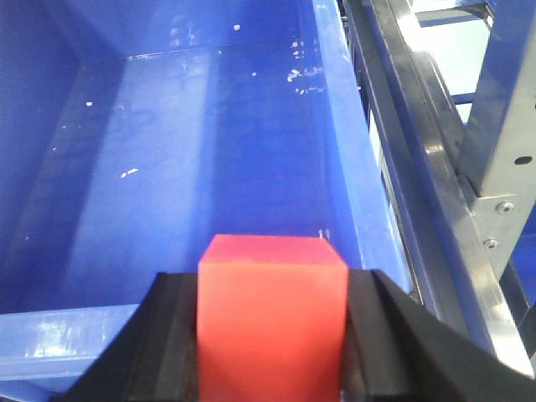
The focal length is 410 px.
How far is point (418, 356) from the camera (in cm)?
7.5
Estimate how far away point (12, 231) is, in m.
0.417
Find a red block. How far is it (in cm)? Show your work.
Location: (272, 293)
Edges: (198, 318), (344, 321)
Span in the image = sqrt((344 - 198)^2 + (321 - 318)^2) = 146 px
Actual span ≈ 3.3 cm
Distance = focal length * actual span / span in the image = 410 * 3.3 / 146 = 9.3 cm
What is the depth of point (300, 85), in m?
0.510
